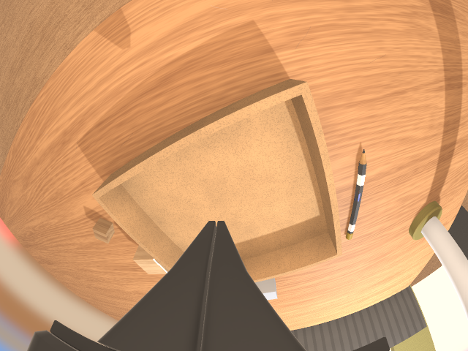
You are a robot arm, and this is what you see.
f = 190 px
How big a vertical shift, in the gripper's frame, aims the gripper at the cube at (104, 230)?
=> 106 mm down
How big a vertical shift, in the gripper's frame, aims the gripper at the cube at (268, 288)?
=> 222 mm down
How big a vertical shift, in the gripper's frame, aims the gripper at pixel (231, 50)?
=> 99 mm up
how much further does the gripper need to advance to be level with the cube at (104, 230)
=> 90 mm
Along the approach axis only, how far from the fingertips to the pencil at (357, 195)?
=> 90 mm
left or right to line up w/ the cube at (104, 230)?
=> left
